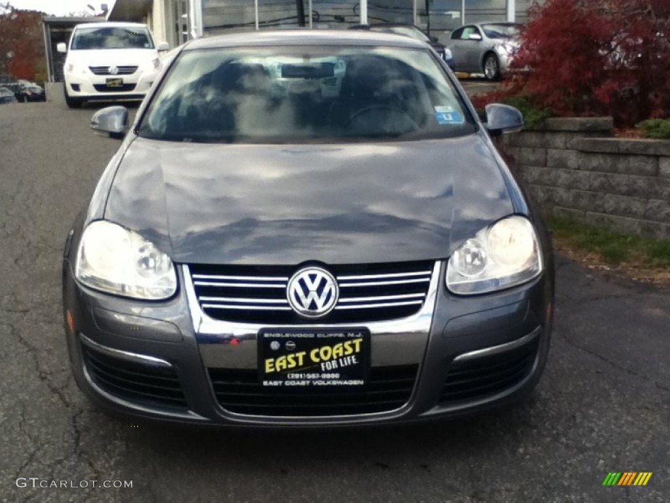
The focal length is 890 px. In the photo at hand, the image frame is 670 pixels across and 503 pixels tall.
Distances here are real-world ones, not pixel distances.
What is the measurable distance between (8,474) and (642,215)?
4.57 meters

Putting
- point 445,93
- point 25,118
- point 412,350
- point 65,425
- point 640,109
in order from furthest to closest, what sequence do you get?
point 25,118 > point 640,109 > point 445,93 > point 65,425 > point 412,350

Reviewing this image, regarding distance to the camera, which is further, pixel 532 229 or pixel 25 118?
pixel 25 118

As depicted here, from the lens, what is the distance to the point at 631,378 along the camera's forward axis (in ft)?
13.2

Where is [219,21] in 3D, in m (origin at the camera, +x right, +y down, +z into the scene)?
(-2.99, -5.96, 22.97)

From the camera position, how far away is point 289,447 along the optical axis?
335 centimetres

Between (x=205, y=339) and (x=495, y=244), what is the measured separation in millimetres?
1079

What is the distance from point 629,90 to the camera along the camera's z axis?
6965mm

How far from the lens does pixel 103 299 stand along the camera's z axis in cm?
305

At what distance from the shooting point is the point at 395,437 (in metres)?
3.43

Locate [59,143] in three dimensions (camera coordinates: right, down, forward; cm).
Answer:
(-351, -138, 1131)

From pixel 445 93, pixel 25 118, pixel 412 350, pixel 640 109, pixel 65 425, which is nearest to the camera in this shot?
pixel 412 350

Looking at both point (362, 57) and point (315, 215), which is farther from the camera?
point (362, 57)

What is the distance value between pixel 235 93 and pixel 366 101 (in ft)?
2.10

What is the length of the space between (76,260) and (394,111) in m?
1.75

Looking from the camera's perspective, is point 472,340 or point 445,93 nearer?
point 472,340

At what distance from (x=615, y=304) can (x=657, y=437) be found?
175 cm

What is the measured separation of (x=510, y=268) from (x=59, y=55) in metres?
31.4

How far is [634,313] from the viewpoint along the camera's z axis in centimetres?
495

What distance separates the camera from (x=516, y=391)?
10.5 ft

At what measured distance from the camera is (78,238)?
331 centimetres

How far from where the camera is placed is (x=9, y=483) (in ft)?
10.2

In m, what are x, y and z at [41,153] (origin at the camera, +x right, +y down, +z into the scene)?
(-3.45, -1.15, 10.43)
